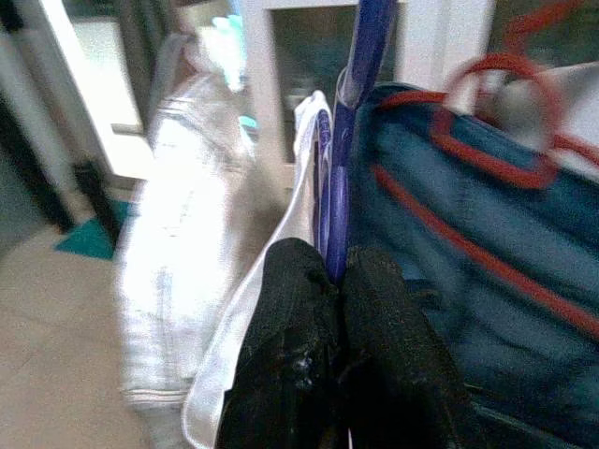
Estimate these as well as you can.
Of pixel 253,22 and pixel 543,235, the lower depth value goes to pixel 543,235.
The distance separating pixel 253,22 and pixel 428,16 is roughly 0.31 m.
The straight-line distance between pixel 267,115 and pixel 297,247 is 0.79 m.
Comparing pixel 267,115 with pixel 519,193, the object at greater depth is pixel 267,115.
